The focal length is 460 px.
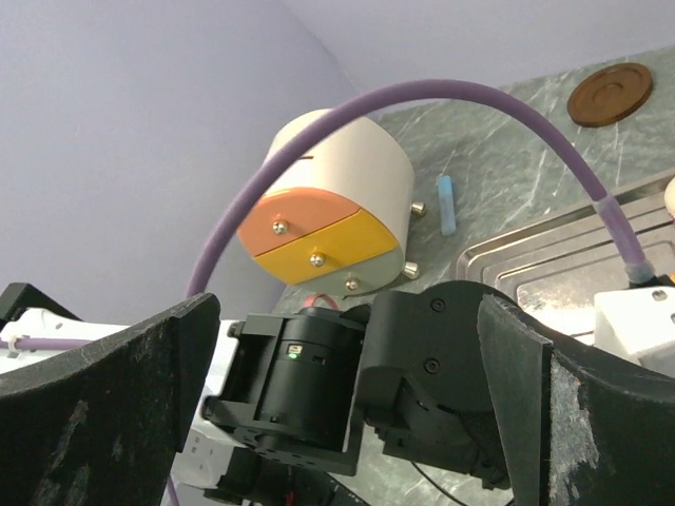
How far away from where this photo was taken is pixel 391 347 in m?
0.179

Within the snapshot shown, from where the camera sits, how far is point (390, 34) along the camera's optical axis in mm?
862

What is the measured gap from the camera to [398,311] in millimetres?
187

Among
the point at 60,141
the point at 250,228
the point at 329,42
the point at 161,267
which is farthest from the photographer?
the point at 329,42

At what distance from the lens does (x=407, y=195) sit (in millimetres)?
679

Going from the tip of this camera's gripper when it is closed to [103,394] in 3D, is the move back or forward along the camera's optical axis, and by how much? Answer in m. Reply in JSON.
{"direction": "back", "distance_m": 0.061}

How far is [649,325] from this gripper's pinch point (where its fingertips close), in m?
0.134

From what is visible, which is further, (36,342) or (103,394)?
(36,342)

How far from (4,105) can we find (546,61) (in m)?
0.825

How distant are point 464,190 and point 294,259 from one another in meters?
0.295

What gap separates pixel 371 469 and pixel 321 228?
1.028ft

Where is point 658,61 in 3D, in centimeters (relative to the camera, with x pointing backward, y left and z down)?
(-59.9, -44.3, -26.4)

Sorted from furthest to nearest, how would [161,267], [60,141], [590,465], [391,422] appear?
1. [161,267]
2. [60,141]
3. [391,422]
4. [590,465]

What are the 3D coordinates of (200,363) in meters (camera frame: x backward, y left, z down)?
(-0.137, 0.040, 0.032)

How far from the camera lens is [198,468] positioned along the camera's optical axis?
52.0cm

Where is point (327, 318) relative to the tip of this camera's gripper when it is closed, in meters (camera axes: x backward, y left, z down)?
(-0.115, 0.009, 0.020)

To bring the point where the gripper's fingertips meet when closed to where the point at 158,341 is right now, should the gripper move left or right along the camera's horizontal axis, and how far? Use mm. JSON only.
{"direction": "left", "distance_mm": 45}

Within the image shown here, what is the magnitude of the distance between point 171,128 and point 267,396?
690mm

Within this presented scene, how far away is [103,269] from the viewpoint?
2.484 feet

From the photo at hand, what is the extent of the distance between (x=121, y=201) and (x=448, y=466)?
701 millimetres

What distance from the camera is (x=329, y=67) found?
1.006 m

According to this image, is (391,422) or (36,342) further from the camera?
(36,342)

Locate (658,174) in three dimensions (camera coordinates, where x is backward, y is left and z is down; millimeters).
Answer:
(-494, -365, -89)

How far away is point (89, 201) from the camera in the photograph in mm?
740

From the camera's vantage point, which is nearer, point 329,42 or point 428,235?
point 428,235

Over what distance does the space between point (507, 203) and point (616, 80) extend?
0.752ft

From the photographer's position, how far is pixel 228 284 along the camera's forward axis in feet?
2.909
